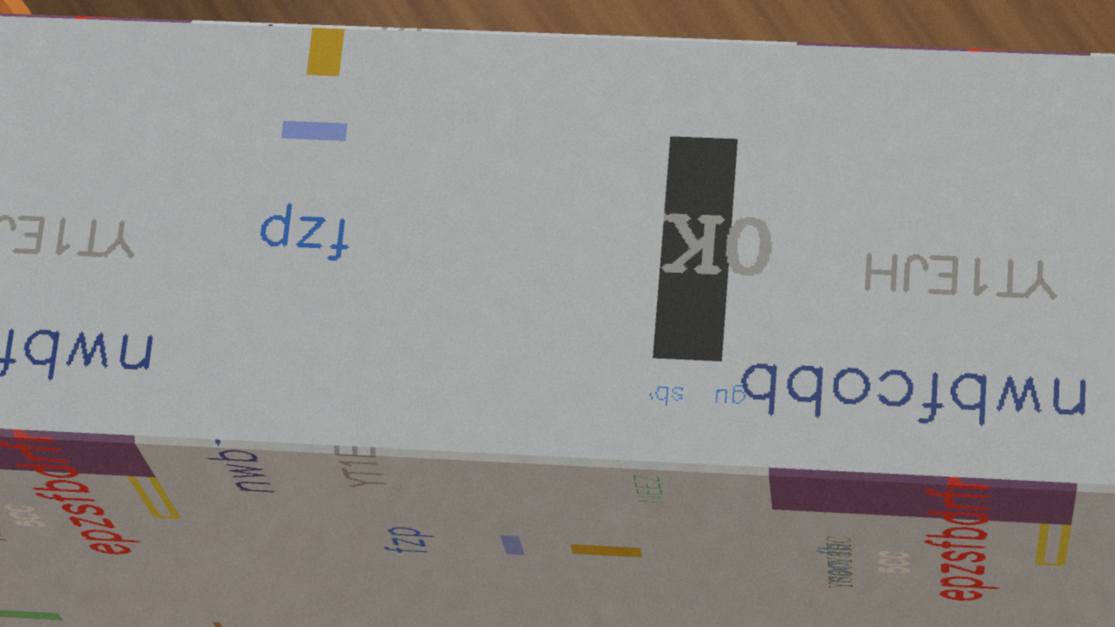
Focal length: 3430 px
### The spot at pixel (x=1086, y=46) further away than the spot at pixel (x=3, y=22)?
Yes

### Range to the spot at pixel (x=942, y=610)? Use m.
0.462

### Would the spot at pixel (x=427, y=404) be more than 0.94 metres from the camera in this shot?
No

### How far away from the viewer does the spot at pixel (x=59, y=231) sit? Use m.
0.435

